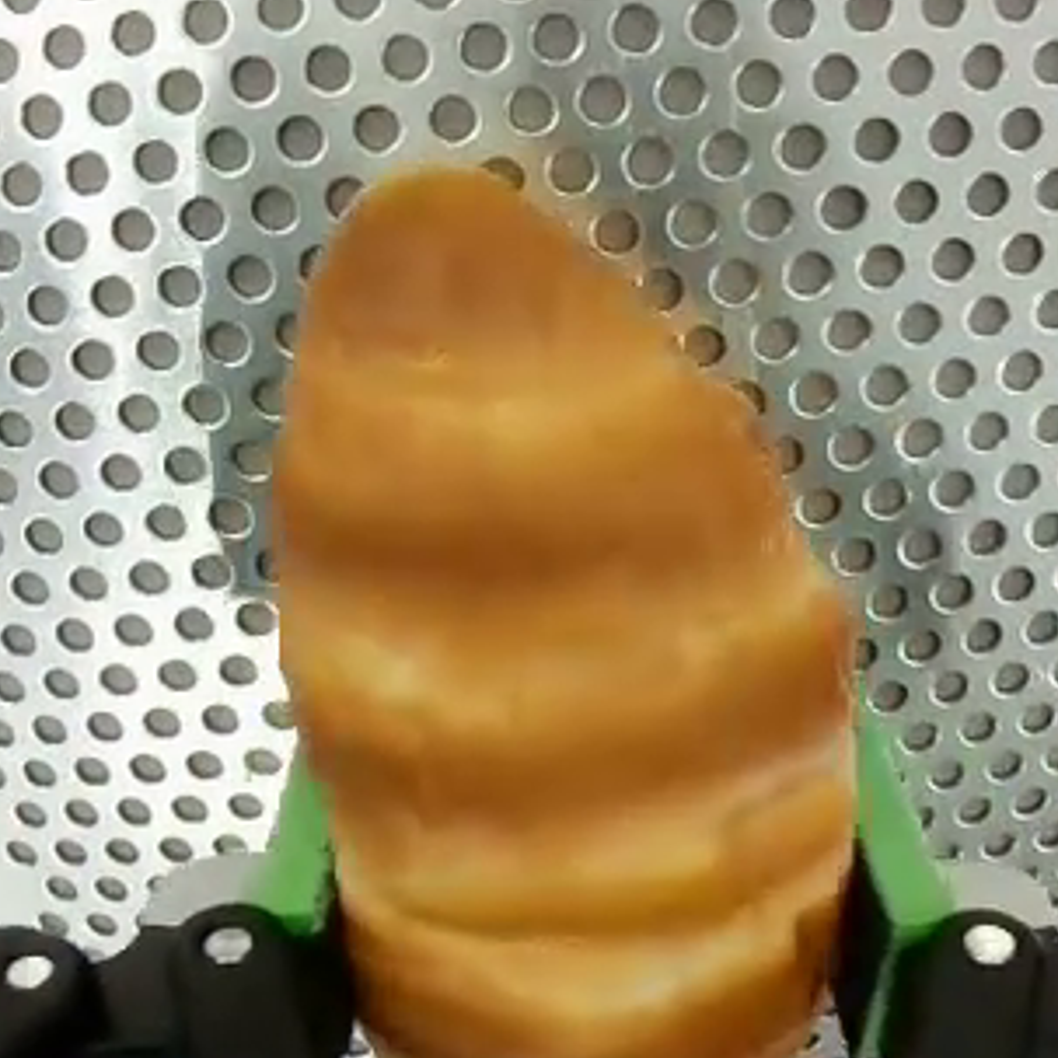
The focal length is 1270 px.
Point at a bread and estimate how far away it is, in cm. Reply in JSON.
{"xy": [567, 633], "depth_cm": 10.1}
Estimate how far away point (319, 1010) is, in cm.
9.9
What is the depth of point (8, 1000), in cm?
8.8
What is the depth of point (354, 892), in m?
0.108
